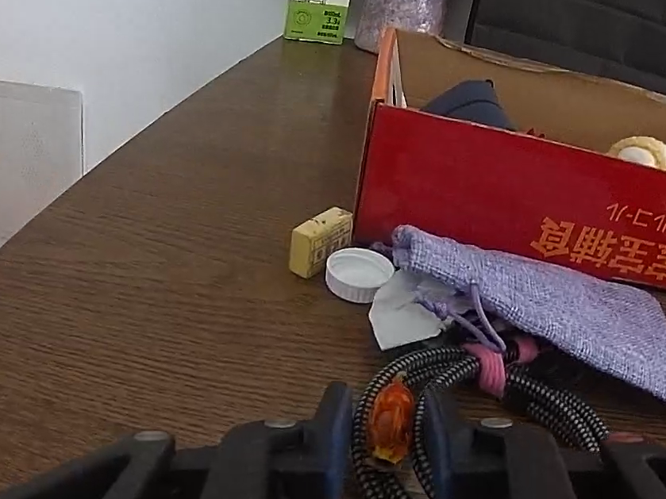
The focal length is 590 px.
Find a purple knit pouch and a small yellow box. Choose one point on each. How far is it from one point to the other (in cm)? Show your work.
Purple knit pouch: pixel (613, 327), depth: about 22.6 cm
Small yellow box: pixel (325, 233), depth: about 25.3 cm
Offset across the image: about 12.3 cm
Depth offset = 25.3 - 22.6 = 2.7 cm
Straight-line distance = sqrt(offset across the image^2 + depth offset^2) = sqrt(12.3^2 + 2.7^2) = 12.6 cm
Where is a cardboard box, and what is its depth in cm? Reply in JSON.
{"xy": [542, 190], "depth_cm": 26.4}
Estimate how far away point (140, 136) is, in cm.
35.6
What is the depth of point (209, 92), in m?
0.46
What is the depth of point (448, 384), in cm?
19.4
